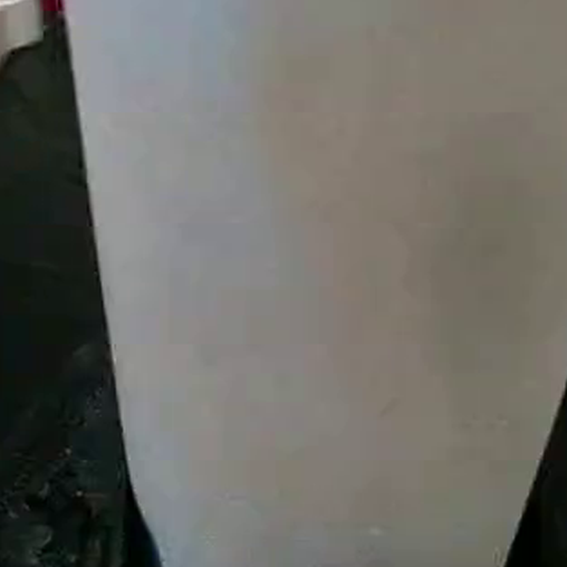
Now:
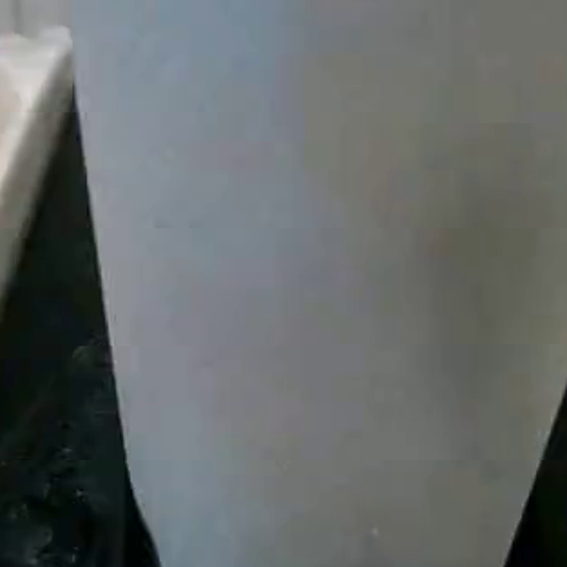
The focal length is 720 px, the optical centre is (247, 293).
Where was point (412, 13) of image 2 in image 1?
out of view
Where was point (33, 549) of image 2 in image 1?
on the gripper
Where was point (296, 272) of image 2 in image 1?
out of view
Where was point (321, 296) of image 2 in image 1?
out of view
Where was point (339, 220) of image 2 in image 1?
out of view
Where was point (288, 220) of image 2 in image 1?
out of view
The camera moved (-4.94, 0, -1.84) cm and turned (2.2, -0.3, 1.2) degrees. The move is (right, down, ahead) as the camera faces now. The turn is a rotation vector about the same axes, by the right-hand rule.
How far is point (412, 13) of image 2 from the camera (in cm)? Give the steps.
In image 1: out of view, so can't triangulate
Depth by eye: about 4.1 cm
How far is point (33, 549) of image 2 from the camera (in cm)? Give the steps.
In image 1: it moves with the camera, so can't triangulate
Depth by eye: about 6.4 cm
